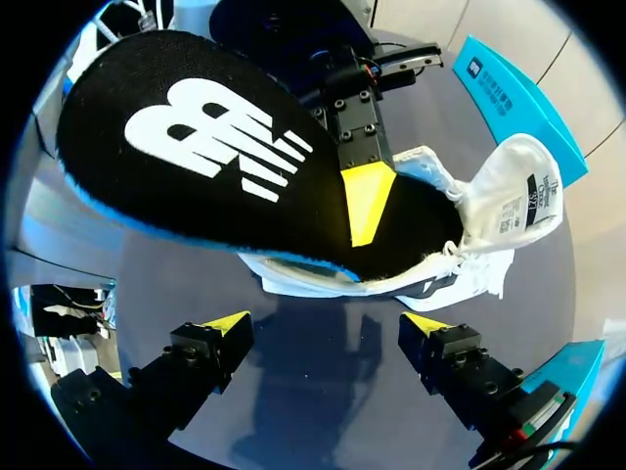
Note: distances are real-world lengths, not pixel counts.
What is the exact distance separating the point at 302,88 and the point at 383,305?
200 millimetres

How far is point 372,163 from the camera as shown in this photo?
0.086 meters

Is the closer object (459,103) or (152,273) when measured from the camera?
(152,273)

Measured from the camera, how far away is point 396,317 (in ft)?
0.637

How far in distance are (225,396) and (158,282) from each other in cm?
15.8

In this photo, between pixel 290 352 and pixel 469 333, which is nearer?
pixel 469 333

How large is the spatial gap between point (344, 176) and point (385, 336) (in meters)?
0.168

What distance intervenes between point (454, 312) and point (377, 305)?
9.9cm

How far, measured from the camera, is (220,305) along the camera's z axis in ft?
0.623

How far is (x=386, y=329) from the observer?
191 millimetres

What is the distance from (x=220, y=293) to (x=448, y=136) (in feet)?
1.288

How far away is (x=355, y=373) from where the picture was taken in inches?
7.02

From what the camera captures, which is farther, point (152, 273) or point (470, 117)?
point (470, 117)

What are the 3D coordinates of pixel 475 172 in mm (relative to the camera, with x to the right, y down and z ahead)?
(234, -107, 248)

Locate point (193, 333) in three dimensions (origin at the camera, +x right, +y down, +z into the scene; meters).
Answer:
(-0.053, 0.037, 0.063)

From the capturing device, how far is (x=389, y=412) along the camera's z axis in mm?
165

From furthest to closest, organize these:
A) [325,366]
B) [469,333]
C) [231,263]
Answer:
[231,263]
[325,366]
[469,333]

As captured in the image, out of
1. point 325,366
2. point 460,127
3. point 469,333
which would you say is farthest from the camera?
point 460,127

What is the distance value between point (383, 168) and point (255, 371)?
0.703 feet

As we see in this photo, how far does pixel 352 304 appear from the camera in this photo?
0.646 ft

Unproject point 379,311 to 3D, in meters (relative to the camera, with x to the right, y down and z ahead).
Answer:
(0.053, 0.072, 0.195)

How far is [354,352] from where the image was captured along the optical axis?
0.184 metres

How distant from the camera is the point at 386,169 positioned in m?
0.085
